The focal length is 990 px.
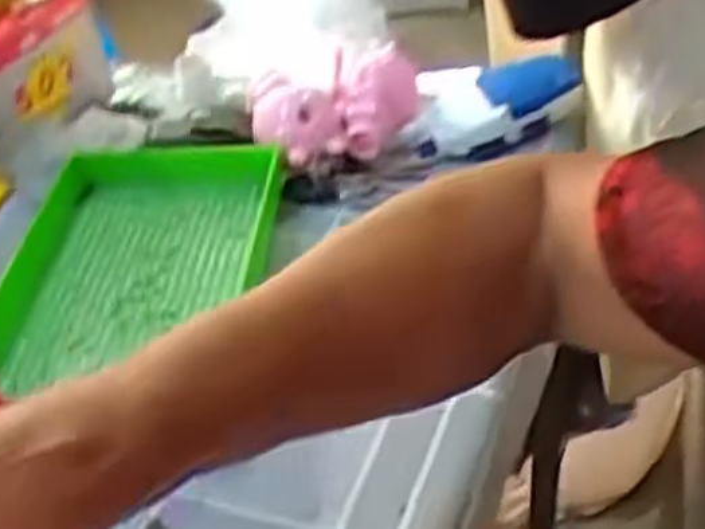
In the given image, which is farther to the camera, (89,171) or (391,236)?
(89,171)

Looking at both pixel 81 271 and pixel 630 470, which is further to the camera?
pixel 630 470

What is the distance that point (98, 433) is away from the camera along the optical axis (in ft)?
0.915

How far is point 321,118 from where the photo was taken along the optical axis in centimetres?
69.1

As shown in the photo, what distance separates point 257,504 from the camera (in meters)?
0.482

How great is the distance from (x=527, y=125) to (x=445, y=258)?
1.089 ft

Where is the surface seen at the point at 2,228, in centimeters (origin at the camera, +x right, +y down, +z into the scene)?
(-26.6, -2.7, 75.2)

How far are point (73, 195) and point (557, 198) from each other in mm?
395

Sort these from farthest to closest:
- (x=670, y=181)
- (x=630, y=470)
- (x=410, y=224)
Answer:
1. (x=630, y=470)
2. (x=410, y=224)
3. (x=670, y=181)

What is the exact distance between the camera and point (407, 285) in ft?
1.215

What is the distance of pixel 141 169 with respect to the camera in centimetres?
68.0

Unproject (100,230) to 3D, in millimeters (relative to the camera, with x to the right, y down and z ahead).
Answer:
(-176, -24, 691)

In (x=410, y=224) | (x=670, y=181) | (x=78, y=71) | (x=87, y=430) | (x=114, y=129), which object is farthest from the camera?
(x=78, y=71)

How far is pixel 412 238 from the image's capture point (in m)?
0.366

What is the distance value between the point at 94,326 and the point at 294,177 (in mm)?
200

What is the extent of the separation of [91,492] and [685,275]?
195mm

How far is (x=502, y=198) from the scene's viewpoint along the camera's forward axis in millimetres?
385

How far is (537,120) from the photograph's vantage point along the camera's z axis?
0.680 metres

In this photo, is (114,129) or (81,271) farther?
(114,129)

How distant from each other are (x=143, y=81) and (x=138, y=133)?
0.129m

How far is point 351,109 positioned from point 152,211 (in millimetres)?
158

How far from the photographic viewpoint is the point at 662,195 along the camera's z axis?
0.328 meters

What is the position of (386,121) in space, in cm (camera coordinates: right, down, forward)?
(2.3, -10.0, 69.4)
